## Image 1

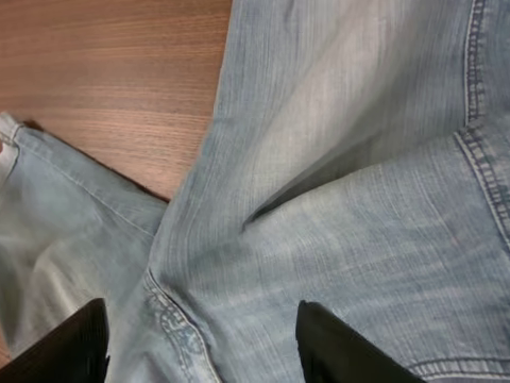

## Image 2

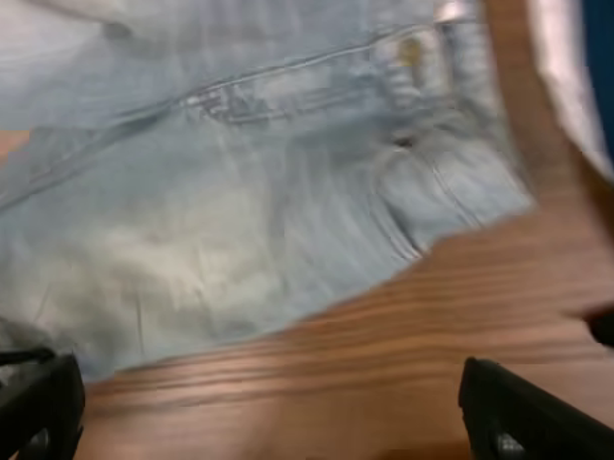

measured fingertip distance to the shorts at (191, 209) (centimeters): 28.3
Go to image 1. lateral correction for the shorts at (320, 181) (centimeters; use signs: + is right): 8.1
